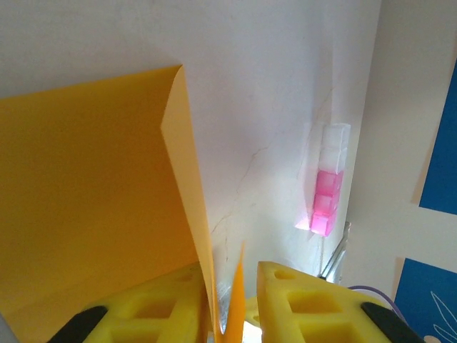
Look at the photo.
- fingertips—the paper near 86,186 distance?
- 61 millimetres
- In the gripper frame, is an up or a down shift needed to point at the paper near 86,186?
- up
